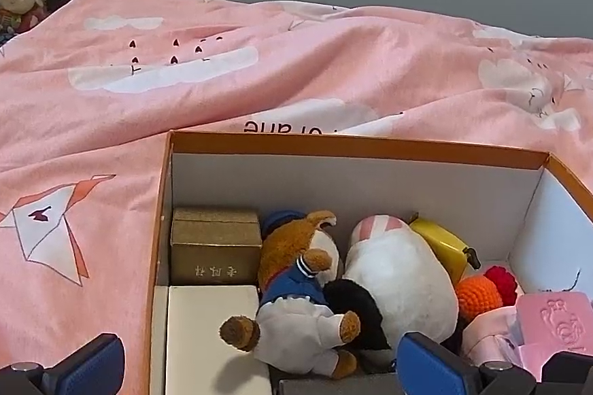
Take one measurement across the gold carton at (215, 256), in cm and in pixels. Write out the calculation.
Physical size ≈ 5.1 cm
Endpoints: (215, 209), (215, 284)
Size in the image = 284 − 209 = 75 px
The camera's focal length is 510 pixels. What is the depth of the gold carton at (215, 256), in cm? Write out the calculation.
Depth = focal length × physical size / size in the image = 510 × 5.1 / 75 = 34.7 cm
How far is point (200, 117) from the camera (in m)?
0.49
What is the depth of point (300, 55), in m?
0.55
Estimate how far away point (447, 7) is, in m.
1.86
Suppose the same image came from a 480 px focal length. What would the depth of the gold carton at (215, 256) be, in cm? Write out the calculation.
Depth = focal length × physical size / size in the image = 480 × 5.1 / 75 = 32.6 cm
